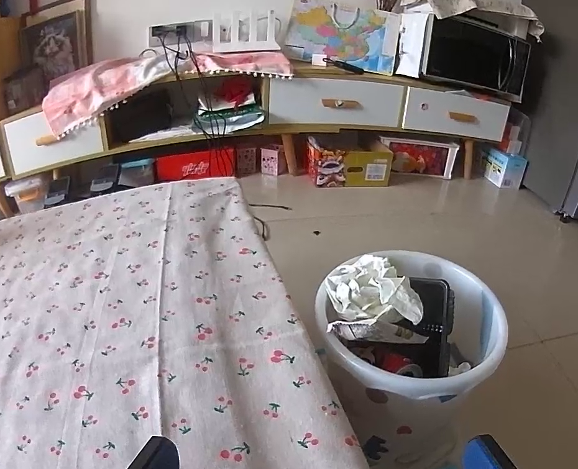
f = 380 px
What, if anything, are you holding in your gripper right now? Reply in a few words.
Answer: Nothing, it looks empty.
distance camera the pale blue round trash bin @ [411, 389]
Answer: Approximately 0.262 meters
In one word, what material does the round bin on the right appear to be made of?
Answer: Plastic
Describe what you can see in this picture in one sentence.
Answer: A table covered with a cherry-patterned cloth stands beside a round bin holding crumpled paper and a black tray, with a long low cabinet, a microwave and various boxes along the wall behind.
